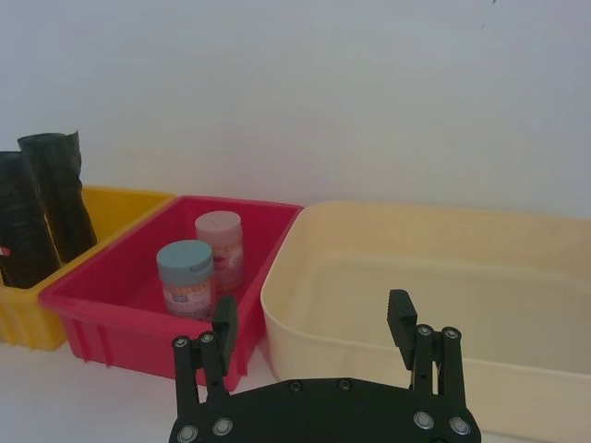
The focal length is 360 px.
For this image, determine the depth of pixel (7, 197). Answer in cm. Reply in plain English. Seen from the camera, pixel (7, 197) lies at a depth of 32.8 cm.
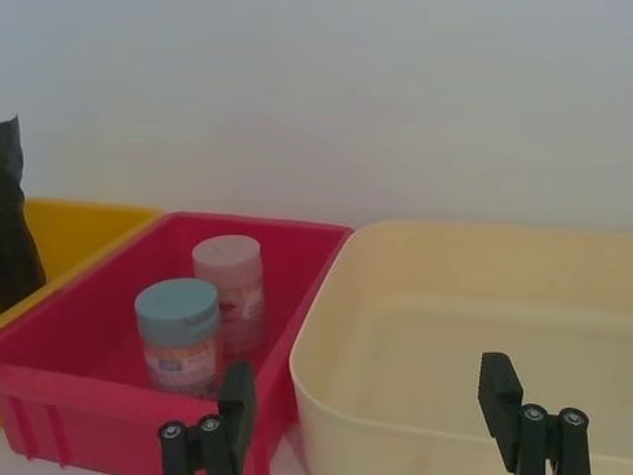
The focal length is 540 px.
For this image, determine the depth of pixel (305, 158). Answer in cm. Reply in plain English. Seen from the camera, pixel (305, 158) lies at a depth of 51.9 cm.
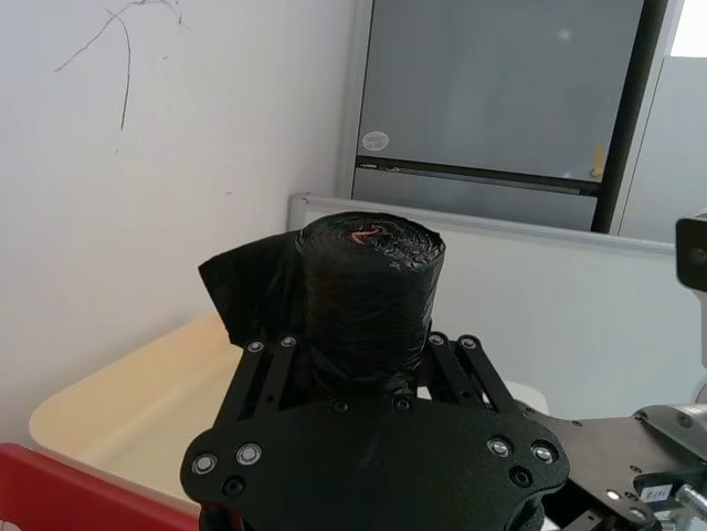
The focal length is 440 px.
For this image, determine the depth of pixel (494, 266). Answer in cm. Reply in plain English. Seen from the camera, pixel (494, 266) lies at a depth of 83.0 cm.
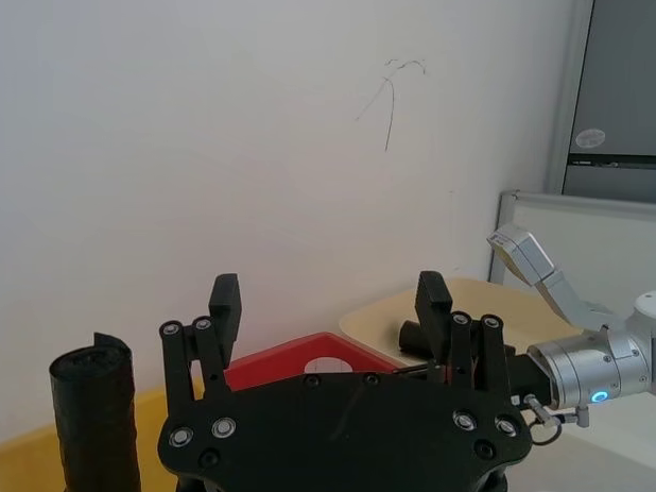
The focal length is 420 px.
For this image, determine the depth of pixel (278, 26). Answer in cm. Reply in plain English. Seen from the camera, pixel (278, 26) lies at a depth of 49.4 cm.
